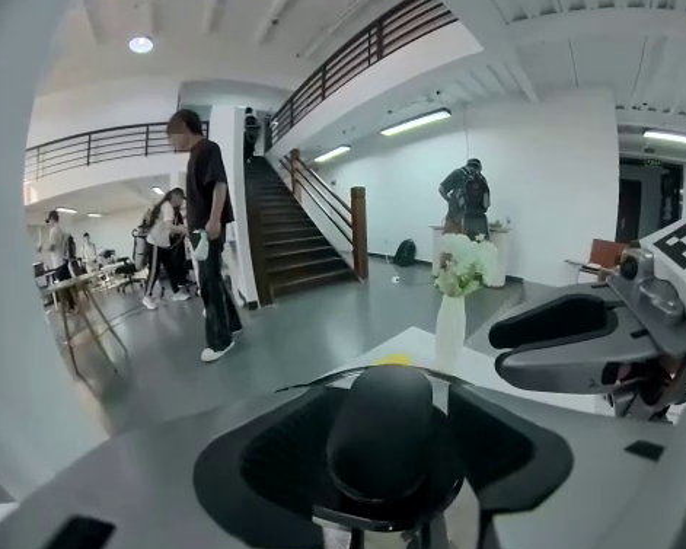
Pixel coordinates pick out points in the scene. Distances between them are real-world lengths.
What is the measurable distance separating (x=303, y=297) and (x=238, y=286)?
0.77 meters

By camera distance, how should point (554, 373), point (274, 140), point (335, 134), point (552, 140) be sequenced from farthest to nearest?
point (274, 140) → point (335, 134) → point (552, 140) → point (554, 373)

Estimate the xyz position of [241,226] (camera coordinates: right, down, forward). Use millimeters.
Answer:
(-1023, -475, 2146)

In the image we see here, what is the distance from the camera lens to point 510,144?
2.09 meters

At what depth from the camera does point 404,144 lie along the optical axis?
3.45m

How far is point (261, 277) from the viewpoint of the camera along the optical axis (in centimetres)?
235.5

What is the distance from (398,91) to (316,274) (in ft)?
8.25

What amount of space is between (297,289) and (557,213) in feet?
10.92

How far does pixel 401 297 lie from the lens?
2452mm

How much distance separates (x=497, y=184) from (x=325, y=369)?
3.00 metres

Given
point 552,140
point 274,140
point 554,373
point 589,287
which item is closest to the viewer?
point 554,373

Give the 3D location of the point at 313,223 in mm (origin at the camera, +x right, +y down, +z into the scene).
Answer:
(-527, -901, 3901)

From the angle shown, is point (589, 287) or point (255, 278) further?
point (255, 278)

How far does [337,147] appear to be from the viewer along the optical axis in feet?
13.08

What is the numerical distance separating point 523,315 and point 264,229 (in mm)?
3629

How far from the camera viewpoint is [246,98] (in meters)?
5.21

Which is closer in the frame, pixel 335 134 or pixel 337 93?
pixel 337 93

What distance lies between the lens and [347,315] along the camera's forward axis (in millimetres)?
2160

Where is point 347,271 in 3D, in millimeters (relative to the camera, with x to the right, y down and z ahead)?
(60, -41, 3155)

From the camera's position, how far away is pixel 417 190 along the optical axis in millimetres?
3450

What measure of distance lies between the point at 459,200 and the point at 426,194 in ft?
4.65

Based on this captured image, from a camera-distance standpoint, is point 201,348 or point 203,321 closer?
point 201,348

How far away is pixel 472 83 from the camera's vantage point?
1.92 metres
